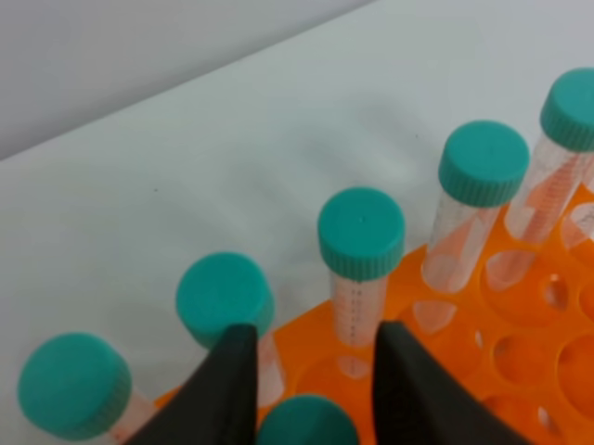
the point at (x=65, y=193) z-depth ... 316 millimeters
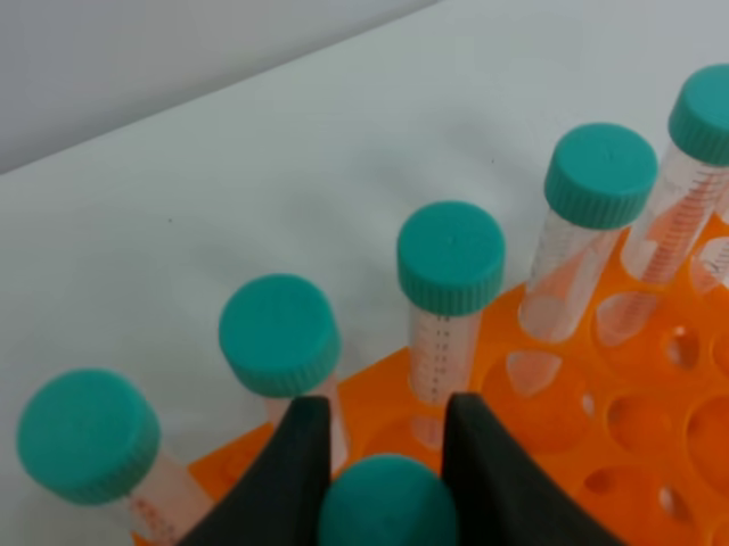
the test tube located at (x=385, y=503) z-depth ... 103 millimeters
